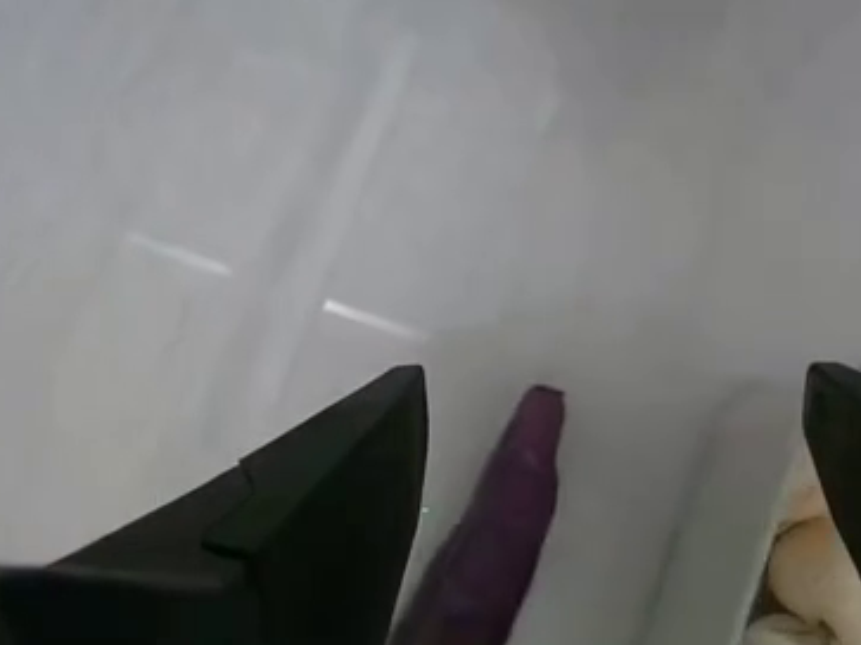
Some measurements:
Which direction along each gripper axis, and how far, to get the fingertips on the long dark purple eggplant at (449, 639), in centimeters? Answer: left by 3.6 cm / down by 10.8 cm / forward by 6.5 cm
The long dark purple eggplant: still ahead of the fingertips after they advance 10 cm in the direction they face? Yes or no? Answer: no
